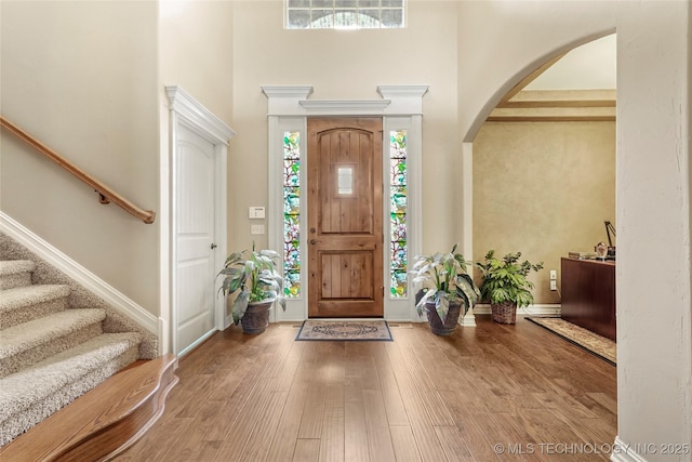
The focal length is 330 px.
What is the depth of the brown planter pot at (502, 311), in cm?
365.8
